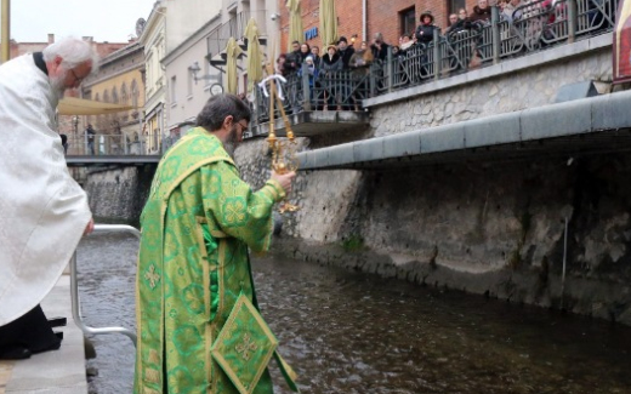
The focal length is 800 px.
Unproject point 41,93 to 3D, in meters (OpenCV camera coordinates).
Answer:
(-1.60, -0.60, 4.71)

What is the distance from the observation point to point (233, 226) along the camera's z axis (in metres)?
2.88

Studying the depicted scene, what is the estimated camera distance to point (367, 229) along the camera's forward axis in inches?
628

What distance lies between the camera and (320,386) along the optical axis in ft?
21.0

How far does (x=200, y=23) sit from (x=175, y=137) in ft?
44.5

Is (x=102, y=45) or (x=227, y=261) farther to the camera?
(x=102, y=45)

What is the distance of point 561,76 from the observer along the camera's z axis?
11.2 metres

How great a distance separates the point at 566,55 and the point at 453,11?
6746mm

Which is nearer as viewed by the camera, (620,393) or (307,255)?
(620,393)

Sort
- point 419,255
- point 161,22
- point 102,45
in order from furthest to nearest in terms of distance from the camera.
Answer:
point 102,45 > point 161,22 > point 419,255

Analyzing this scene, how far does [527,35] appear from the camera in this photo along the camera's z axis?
1191cm

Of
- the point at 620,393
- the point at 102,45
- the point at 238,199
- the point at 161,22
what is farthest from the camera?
the point at 102,45

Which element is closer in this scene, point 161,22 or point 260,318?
point 260,318

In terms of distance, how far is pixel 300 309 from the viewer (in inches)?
404

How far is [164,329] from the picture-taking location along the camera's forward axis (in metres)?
2.91

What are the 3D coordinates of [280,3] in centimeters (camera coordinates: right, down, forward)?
(-116, -651, 2698)

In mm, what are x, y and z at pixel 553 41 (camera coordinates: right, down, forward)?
(3381, -2201, 11336)

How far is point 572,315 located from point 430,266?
3843 millimetres

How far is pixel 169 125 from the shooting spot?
4409 cm

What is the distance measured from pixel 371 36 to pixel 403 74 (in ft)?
15.8

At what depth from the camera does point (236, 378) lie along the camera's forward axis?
9.53ft

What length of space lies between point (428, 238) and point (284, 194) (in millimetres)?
10685

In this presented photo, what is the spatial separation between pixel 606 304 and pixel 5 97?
7050 millimetres
